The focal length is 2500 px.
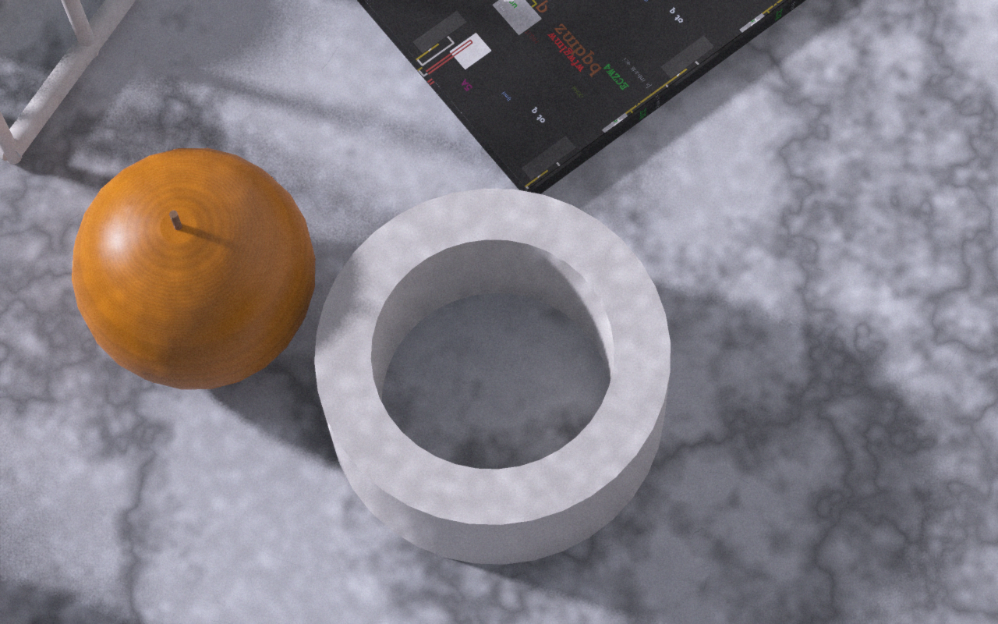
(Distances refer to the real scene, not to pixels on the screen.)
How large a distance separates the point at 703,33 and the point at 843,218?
80 millimetres

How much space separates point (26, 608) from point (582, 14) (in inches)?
10.81

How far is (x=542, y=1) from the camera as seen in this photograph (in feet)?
2.836

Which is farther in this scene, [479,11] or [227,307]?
[479,11]

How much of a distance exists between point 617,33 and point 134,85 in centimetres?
16.8

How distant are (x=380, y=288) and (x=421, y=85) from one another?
0.346 ft

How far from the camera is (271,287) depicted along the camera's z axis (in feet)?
2.553

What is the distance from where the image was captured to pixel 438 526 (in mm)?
772

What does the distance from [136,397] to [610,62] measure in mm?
197

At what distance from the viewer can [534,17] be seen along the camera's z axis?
2.830 feet

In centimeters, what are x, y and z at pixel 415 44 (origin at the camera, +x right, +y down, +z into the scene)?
(-2.9, -9.2, 86.0)

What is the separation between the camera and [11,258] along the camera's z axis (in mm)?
847

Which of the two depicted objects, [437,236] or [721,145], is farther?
[721,145]

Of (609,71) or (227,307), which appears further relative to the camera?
(609,71)

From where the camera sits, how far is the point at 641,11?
862 mm

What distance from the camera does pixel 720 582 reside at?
80.2cm

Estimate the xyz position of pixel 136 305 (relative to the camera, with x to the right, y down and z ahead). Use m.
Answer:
(-0.112, -0.002, 0.771)

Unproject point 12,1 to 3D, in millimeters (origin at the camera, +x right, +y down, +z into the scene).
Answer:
(-171, -109, 880)

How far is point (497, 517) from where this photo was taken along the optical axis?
76.1 cm

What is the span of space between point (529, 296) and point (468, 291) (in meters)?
0.021

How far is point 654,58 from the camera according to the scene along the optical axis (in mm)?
856
